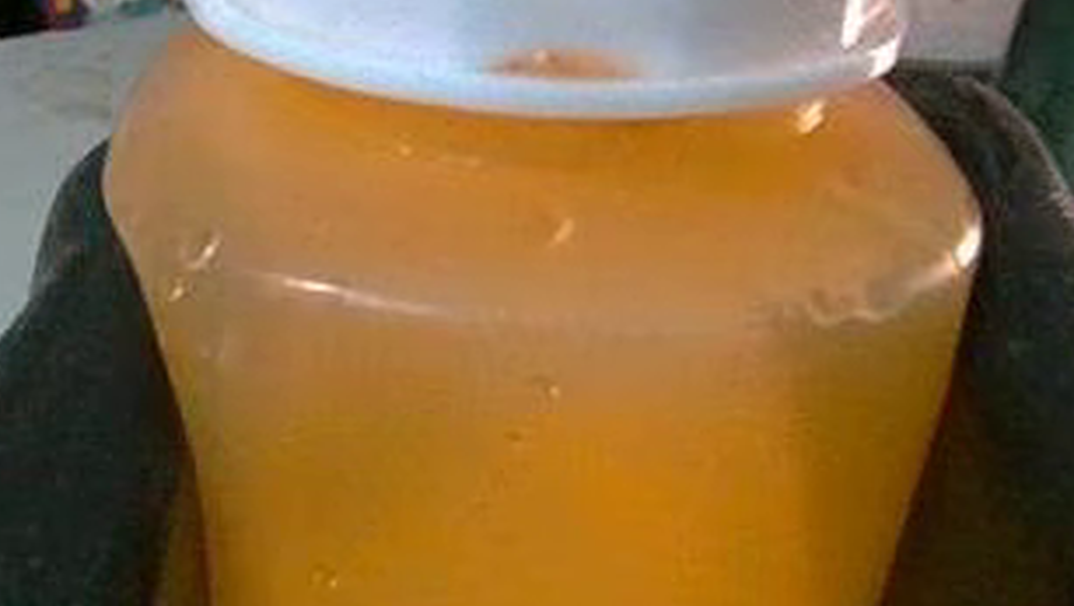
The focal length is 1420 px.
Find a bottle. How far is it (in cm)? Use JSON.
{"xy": [599, 411], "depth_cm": 6.0}
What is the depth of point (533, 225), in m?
0.061
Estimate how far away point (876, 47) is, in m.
0.067
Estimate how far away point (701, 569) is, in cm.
6.5
